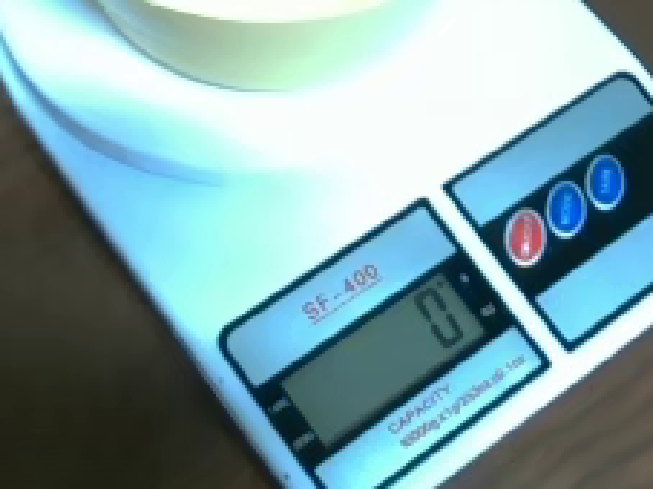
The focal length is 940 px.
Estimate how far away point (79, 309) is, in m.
0.256
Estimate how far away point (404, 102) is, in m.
0.254
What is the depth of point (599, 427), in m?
0.251
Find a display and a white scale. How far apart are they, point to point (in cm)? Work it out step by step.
Display: pixel (421, 335), depth ≈ 23.9 cm
White scale: pixel (407, 234), depth ≈ 24.5 cm
Difference in the image plane ≈ 2.7 cm
Depth difference = 24.5 − 23.9 = 0.6 cm
Distance = √(difference in the image plane² + depth difference²) = √(2.7² + 0.6²) = 2.8 cm
